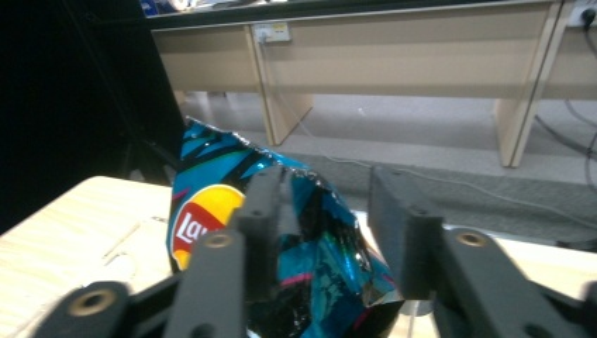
proximity winner the chip bag at <211, 183> vs pixel <447, 295>:
pixel <447, 295>
pixel <100, 90> distance to camera:
1216 mm
pixel <496, 149> distance to camera:
1463 mm
pixel <264, 13> depth estimate:
898 mm
pixel <452, 17> camera distance:
1098 mm
pixel <458, 189> range from camera:
1315 mm
